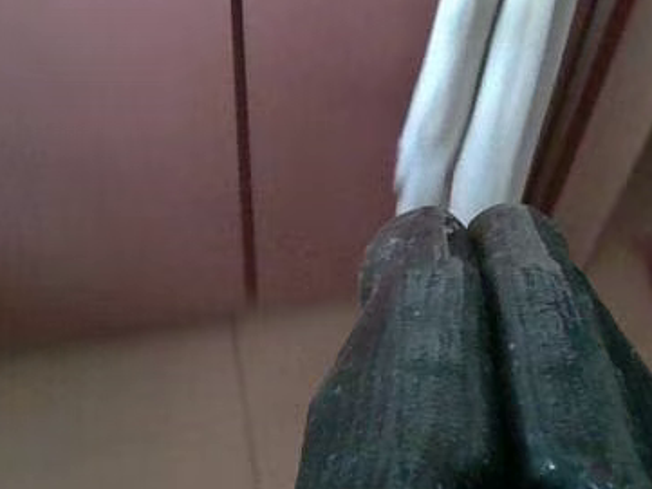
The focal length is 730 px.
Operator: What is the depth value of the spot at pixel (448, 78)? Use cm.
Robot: 57.6 cm.
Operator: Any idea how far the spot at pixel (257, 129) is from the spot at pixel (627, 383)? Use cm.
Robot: 68.5 cm.
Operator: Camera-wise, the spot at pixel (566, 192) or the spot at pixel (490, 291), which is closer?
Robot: The spot at pixel (490, 291).
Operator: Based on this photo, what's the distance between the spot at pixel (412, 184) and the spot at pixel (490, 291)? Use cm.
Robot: 62.1 cm.
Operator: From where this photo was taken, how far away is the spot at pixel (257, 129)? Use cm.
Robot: 72.8 cm.
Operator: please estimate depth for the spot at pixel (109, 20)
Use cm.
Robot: 59.6 cm.
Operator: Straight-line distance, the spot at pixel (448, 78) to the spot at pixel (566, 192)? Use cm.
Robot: 33.6 cm.
